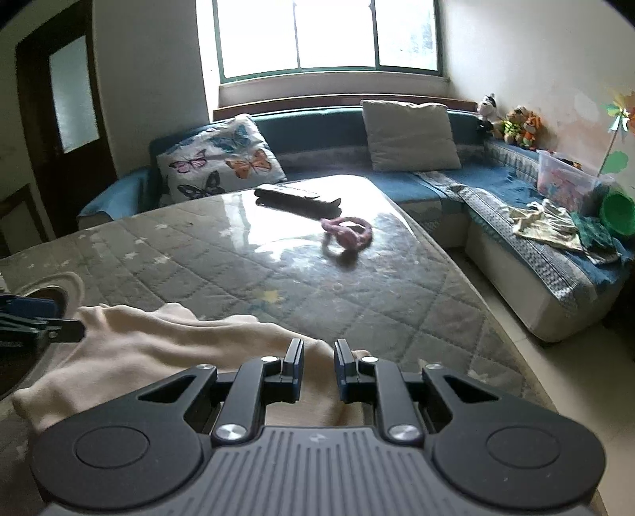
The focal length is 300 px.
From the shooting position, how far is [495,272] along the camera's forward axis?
120.5 cm

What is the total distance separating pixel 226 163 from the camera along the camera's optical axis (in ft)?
4.684

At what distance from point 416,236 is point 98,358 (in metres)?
0.378

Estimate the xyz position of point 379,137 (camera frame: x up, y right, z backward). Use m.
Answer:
(0.852, 0.384, -1.670)

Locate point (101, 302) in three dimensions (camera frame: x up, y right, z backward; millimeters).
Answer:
(-35, -275, -302)

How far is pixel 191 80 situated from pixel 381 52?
1.741m

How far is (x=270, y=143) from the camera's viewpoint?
169.5cm

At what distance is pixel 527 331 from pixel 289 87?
2404 millimetres

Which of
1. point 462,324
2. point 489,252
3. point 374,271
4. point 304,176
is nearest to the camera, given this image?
point 462,324

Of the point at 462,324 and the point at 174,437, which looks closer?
the point at 174,437

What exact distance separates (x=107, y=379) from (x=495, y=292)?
147.6 cm

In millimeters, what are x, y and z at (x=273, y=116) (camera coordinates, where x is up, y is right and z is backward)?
(992, -272, -1643)

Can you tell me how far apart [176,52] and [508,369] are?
2.187 metres

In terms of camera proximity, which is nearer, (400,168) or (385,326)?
(385,326)

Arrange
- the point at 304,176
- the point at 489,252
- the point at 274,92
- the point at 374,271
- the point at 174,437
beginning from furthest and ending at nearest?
the point at 274,92 → the point at 304,176 → the point at 489,252 → the point at 374,271 → the point at 174,437

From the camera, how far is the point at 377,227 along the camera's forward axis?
38.8 centimetres

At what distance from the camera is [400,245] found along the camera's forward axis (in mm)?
347

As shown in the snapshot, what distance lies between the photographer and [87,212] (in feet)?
3.564

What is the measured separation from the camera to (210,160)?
1.419 m

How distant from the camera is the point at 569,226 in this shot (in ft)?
2.943

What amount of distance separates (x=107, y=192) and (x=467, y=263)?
1.973 meters

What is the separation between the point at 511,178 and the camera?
1.471 metres

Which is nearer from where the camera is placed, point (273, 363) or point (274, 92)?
point (273, 363)
